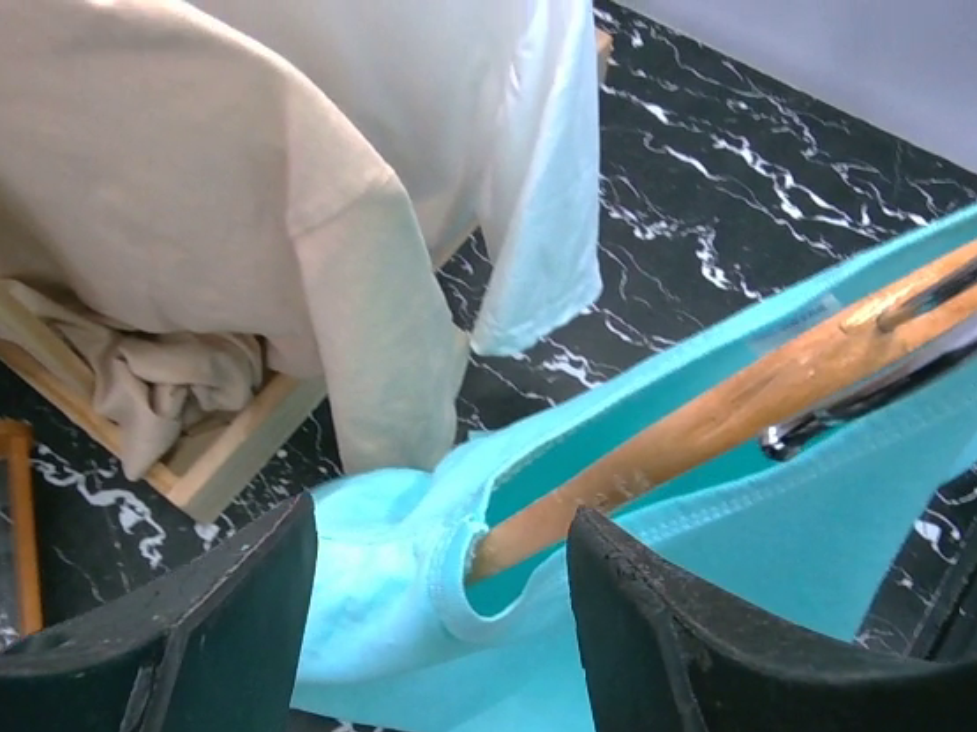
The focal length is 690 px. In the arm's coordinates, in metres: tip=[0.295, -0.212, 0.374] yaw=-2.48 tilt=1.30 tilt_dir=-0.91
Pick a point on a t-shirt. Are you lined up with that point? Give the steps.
T-shirt: at (410, 651)
Spot straight below the gripper: (439, 554)
Offset right in the picture: about -0.009 m
Offset up in the picture: about -0.021 m
Picture right, in the arm's axes = (cos(yaw), sin(yaw)) = (cos(-2.48), sin(-2.48)) = (-0.789, -0.614)
Picture up, in the arm's axes = (-sin(yaw), cos(yaw)) = (0.614, -0.789)
Move = offset right * picture right + offset up * picture up = -0.009 * (-0.789, -0.614) + (-0.021) * (0.614, -0.789) = (-0.006, 0.022) m
New position = tip + move = (0.295, -0.212) + (-0.006, 0.022) = (0.289, -0.190) m
Length of the move = sqrt((-0.006)^2 + 0.022^2) = 0.023 m
Lined up (within 0.02 m)? 0.023 >= 0.02, so no
